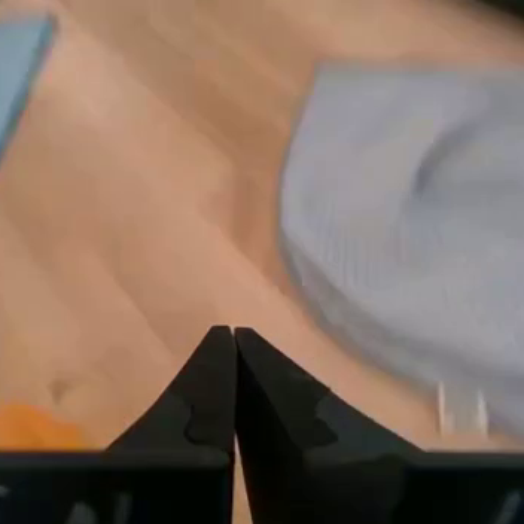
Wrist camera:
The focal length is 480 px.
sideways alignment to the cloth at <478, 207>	right: 17cm
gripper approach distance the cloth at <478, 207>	21cm
